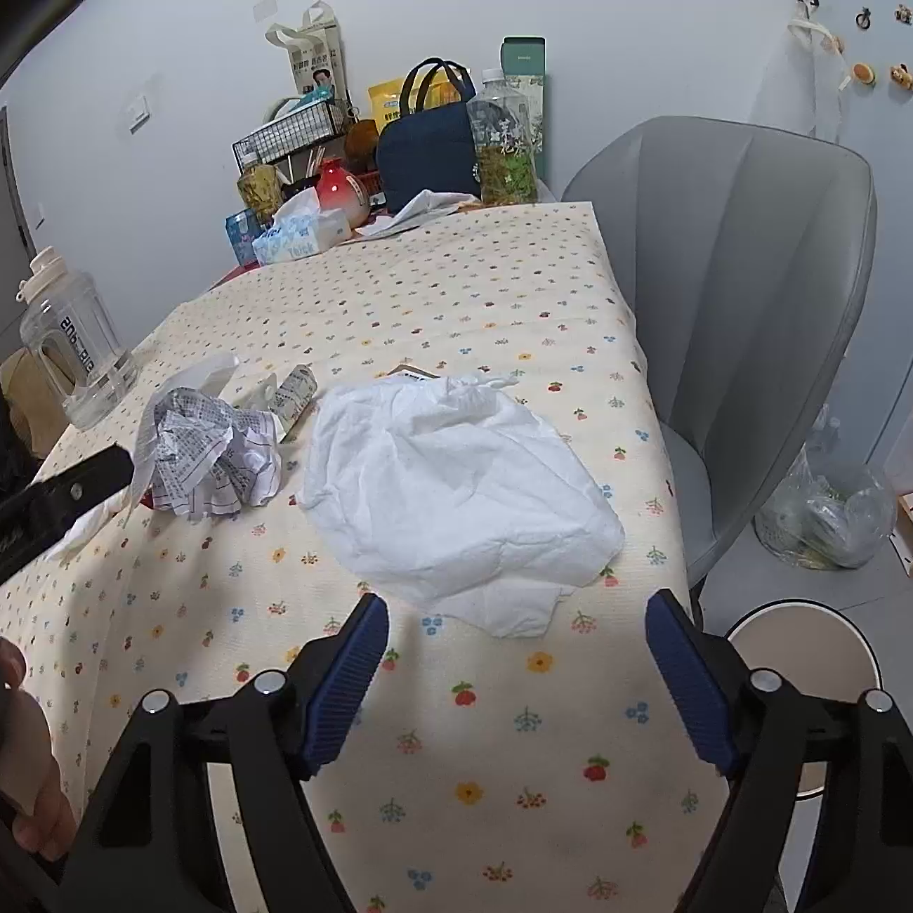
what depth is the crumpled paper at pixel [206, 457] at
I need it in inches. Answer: roughly 6.2 inches
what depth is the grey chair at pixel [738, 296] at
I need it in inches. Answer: roughly 17.1 inches
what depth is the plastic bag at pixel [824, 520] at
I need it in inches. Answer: roughly 29.9 inches
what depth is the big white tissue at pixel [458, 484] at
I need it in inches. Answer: roughly 5.3 inches
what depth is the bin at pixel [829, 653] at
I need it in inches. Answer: roughly 16.5 inches
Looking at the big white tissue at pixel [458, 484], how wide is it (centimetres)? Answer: roughly 8.6 centimetres
